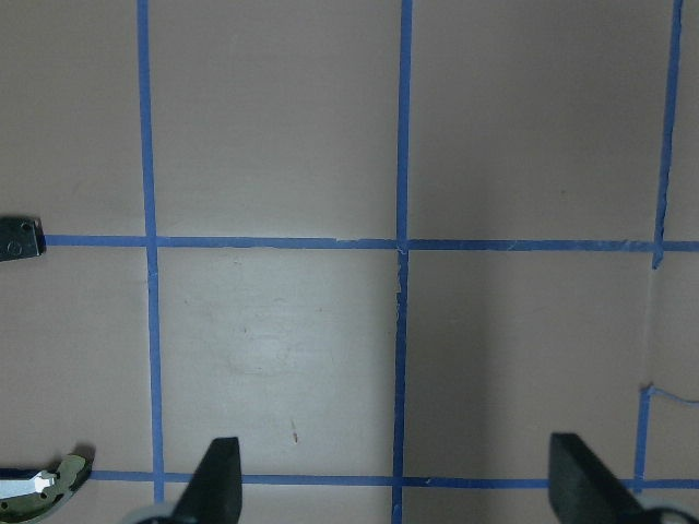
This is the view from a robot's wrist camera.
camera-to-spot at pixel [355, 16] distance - 46 cm
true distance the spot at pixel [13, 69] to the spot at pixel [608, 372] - 63 cm
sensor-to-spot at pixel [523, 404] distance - 50 cm
